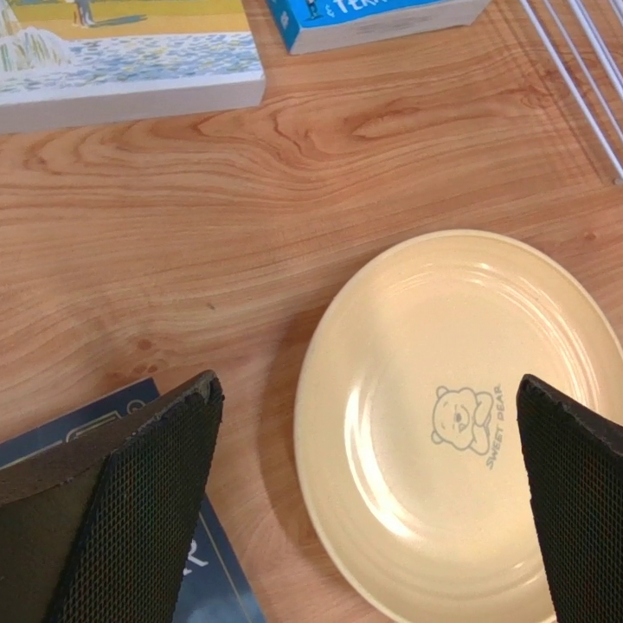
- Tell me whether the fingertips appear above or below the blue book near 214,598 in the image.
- above
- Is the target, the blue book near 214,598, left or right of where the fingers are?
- left
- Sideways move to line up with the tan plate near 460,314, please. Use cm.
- 4.8cm right
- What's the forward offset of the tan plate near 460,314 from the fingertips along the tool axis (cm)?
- 11.2cm
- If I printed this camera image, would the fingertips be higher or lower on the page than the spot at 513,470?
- higher
